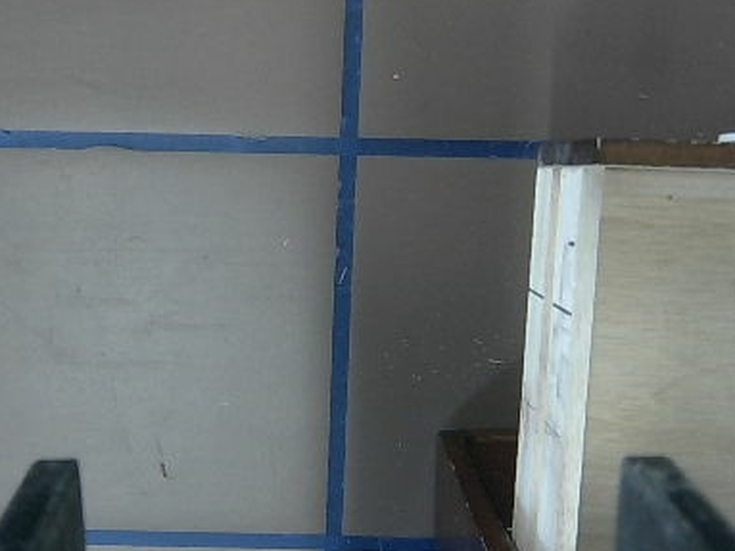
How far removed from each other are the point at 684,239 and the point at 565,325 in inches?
2.25

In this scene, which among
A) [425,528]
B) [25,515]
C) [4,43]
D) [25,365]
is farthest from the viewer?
[425,528]

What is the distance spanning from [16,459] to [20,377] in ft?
0.166

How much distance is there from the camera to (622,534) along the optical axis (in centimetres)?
14.6

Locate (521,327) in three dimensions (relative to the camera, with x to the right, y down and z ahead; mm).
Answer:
(86, 29, 520)

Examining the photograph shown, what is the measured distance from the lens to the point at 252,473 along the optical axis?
0.524m

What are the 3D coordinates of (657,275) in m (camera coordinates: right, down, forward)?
(0.112, 0.000, 0.360)

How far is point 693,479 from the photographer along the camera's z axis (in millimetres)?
388

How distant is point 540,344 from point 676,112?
0.559ft

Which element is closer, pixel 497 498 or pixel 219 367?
pixel 497 498

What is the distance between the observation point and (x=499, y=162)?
1.640 feet

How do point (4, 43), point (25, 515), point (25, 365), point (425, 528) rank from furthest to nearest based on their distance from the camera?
point (425, 528)
point (25, 365)
point (4, 43)
point (25, 515)

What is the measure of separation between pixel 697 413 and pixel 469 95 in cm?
20.6

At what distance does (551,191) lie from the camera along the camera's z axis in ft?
1.359

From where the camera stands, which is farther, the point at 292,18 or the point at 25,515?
the point at 292,18

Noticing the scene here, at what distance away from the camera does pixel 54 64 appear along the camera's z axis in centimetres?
46.8

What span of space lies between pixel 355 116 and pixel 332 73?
2.6 cm

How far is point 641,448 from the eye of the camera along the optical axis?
376 millimetres

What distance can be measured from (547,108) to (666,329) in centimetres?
17.2

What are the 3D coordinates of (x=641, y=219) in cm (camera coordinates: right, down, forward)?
(10.3, -2.1, 35.0)

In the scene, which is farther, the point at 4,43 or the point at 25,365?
the point at 25,365

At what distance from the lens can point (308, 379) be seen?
0.515 meters

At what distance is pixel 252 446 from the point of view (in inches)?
20.50
